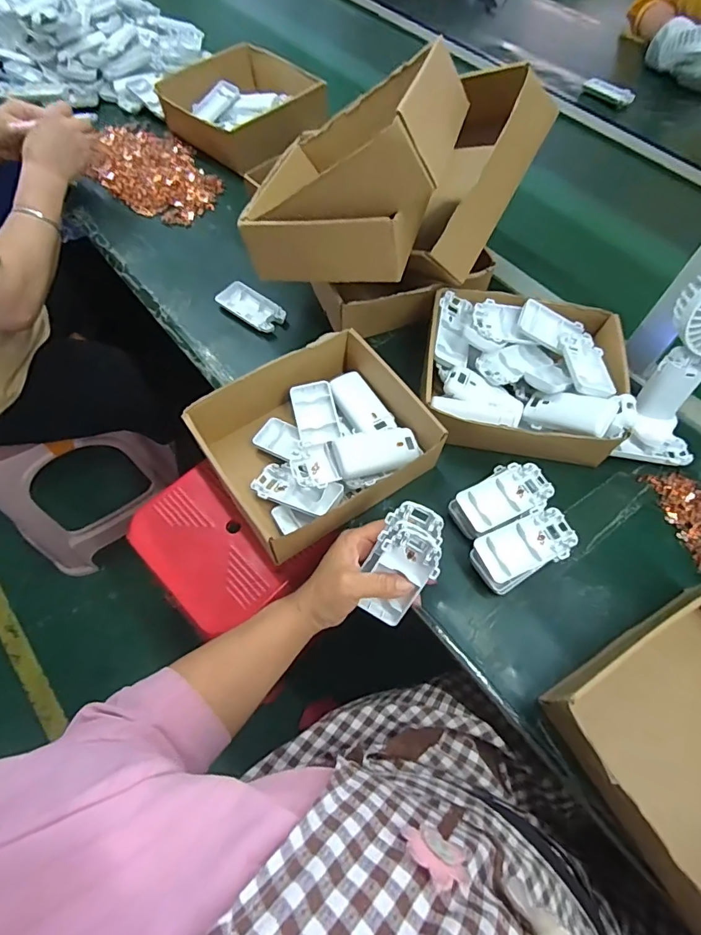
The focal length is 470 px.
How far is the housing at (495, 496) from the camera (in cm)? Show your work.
Edge pixels: (451, 518), (544, 476)
Physical size: about 10.6 cm
Size in pixels = sqrt((544 - 451)^2 + (518 - 476)^2) = 102 px
Depth = focal length * physical size / size in pixels = 470 * 10.6 / 102 = 48.8 cm
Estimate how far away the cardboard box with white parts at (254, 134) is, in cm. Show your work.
Edge pixels: (179, 138), (303, 69)
Physical size: about 24.0 cm
Size in pixels = sqrt((303 - 179)^2 + (138 - 69)^2) = 142 px
Depth = focal length * physical size / size in pixels = 470 * 24.0 / 142 = 79.4 cm
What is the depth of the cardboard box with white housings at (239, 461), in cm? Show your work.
Edge pixels: (225, 491), (404, 381)
Physical size: about 22.2 cm
Size in pixels = sqrt((404 - 225)^2 + (491 - 381)^2) = 210 px
Depth = focal length * physical size / size in pixels = 470 * 22.2 / 210 = 49.7 cm
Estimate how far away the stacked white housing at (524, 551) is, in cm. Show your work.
Edge pixels: (476, 572), (566, 520)
Physical size: about 10.3 cm
Size in pixels = sqrt((566 - 476)^2 + (572 - 520)^2) = 104 px
Depth = focal length * physical size / size in pixels = 470 * 10.3 / 104 = 46.5 cm
